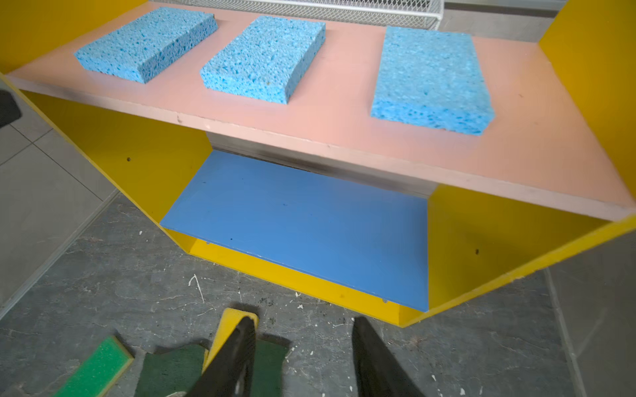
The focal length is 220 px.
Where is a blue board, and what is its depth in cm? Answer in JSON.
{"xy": [341, 230], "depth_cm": 40.9}
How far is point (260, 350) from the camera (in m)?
0.412
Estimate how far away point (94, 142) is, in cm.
29.5
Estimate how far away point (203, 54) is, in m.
0.230
